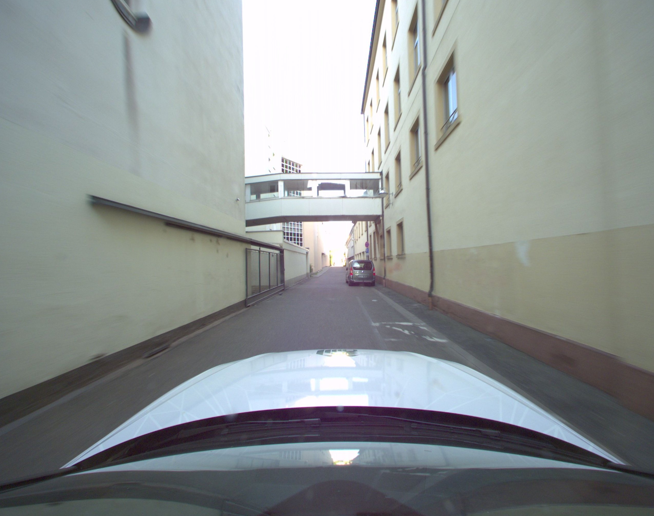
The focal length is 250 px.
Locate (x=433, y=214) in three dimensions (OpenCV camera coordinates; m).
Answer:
(3.22, -1.29, 7.45)

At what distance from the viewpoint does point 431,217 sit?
7292 mm

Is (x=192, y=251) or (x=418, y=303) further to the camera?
(x=418, y=303)

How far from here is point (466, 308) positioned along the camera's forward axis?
5.57 m

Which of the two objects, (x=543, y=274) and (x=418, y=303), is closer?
(x=543, y=274)

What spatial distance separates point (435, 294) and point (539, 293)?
3.99m

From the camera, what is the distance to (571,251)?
2984 mm

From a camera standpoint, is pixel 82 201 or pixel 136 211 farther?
pixel 136 211

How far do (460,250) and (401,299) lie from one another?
5.03 m

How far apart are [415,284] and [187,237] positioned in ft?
25.0

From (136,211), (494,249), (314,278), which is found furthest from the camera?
(314,278)

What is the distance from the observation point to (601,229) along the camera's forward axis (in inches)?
103

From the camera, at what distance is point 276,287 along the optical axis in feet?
41.1

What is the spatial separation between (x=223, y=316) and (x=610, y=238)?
24.0ft

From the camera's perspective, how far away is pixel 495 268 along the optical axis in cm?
453

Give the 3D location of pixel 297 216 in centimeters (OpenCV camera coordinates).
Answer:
(-181, -255, 1568)

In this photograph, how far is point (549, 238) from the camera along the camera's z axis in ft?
10.9

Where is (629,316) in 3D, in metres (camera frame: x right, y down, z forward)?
(2.91, 0.56, 2.32)

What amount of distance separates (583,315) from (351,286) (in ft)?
46.2

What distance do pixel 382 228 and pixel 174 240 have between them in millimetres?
12512

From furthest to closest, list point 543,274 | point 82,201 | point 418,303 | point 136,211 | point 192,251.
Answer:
point 418,303
point 192,251
point 136,211
point 543,274
point 82,201

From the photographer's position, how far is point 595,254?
8.87ft

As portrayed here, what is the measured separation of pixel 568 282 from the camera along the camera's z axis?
306cm
